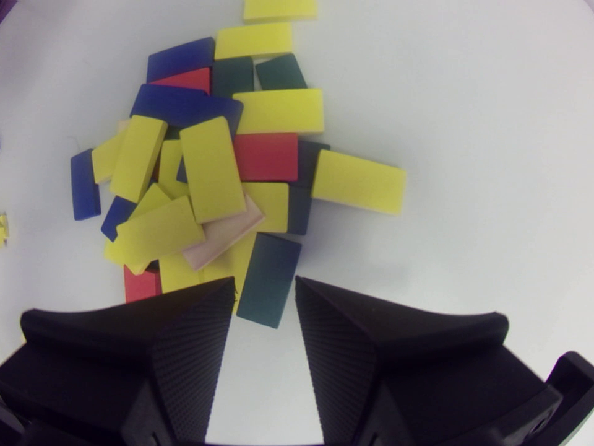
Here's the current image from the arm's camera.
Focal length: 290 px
From where this photo was taken, how far away is the green brick @ (268, 282)? A rough figure will do.
Approx. 129 mm.
How far off is pixel (450, 80) from whoever took this picture? A rough figure will do.
Approx. 123 mm.
Give me the direct distance from the green brick @ (268, 282) to pixel (237, 306). A rough figure will do.
Approx. 20 mm.
How far off is pixel (305, 260) from whoever took this picture? A rough figure will do.
Approx. 132 mm.
In the actual world, pixel (487, 108) is how far from pixel (309, 225)? A rough figure will do.
Approx. 121 mm.
